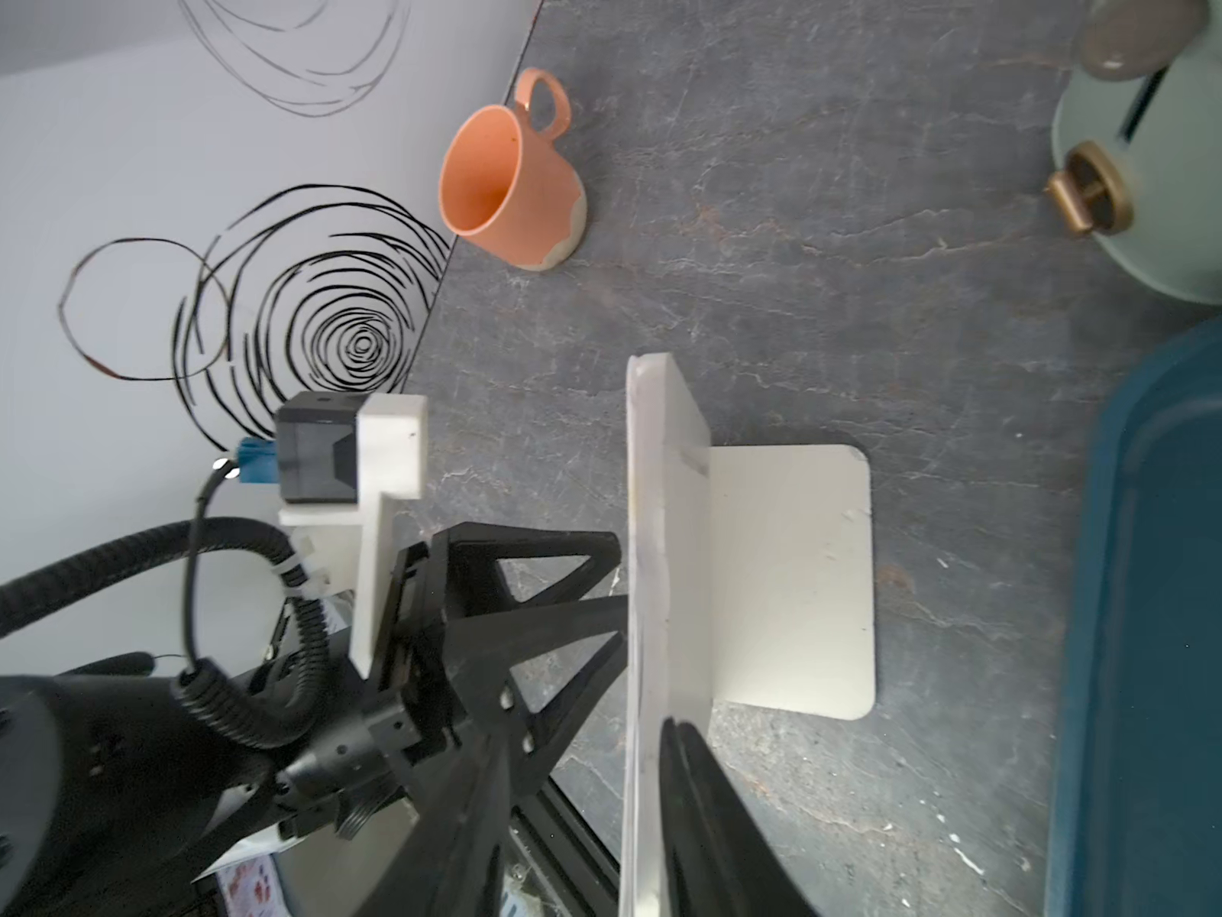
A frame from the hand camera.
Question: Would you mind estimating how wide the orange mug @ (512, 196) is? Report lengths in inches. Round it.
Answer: 4 inches.

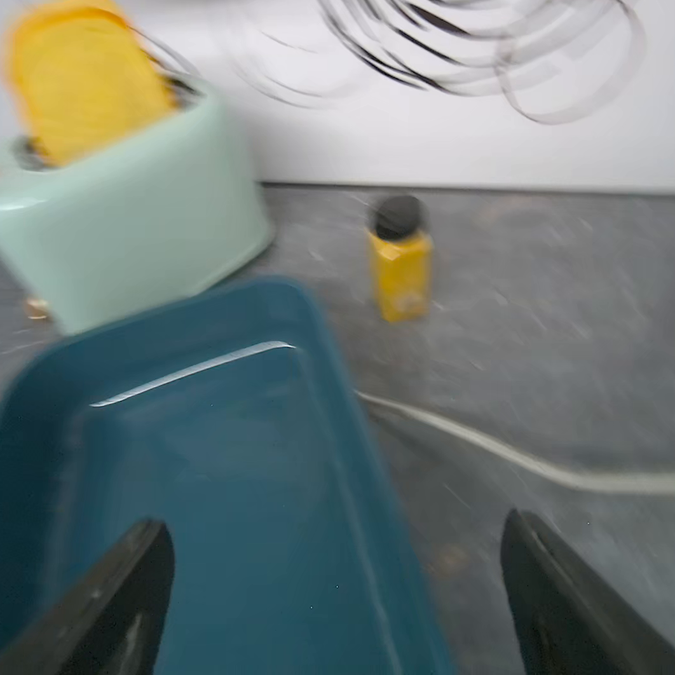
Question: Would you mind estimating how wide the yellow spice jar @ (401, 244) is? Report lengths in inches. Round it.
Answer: 2 inches.

